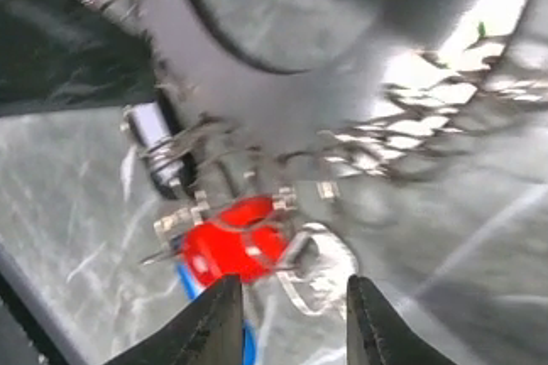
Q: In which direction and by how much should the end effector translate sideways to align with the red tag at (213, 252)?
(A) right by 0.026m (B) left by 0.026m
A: B
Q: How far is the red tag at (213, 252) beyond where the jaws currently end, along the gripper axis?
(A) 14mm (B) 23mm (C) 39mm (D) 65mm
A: C
